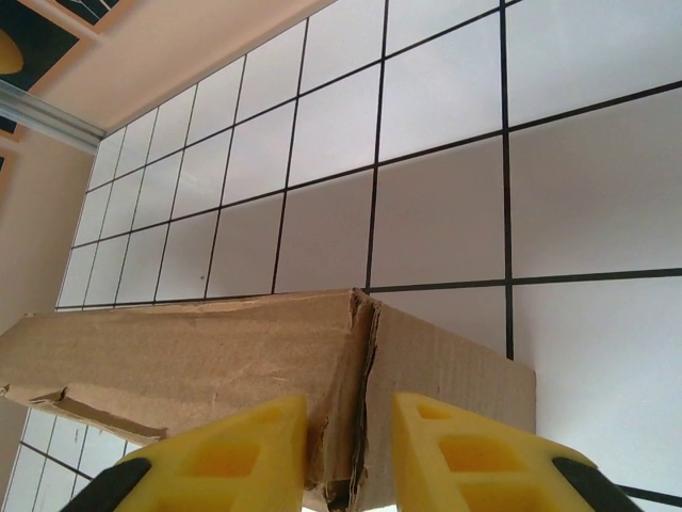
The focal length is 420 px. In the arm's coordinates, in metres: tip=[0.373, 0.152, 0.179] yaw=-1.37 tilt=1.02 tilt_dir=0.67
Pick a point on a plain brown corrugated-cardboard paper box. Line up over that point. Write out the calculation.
Plain brown corrugated-cardboard paper box: pixel (145, 373)
Going straight down, the gripper lands at: (350, 415)
Offset right in the picture ≈ -0.084 m
Offset up in the picture ≈ 0.016 m
Picture right, in the arm's axes = (cos(yaw), sin(yaw)) = (cos(-1.37), sin(-1.37)) = (0.199, -0.980)
Picture up, in the arm's axes = (-sin(yaw), cos(yaw)) = (0.980, 0.199)
Move = offset right · picture right + offset up · picture up = -0.084 · (0.199, -0.980) + 0.016 · (0.980, 0.199) = (-0.001, 0.086) m
New position = tip + move = (0.373, 0.152) + (-0.001, 0.086) = (0.372, 0.238) m
Distance to move = √((-0.001)² + 0.086²) = 0.086 m
Lined up before the move (within 0.02 m)? 0.086 ≥ 0.02, so no
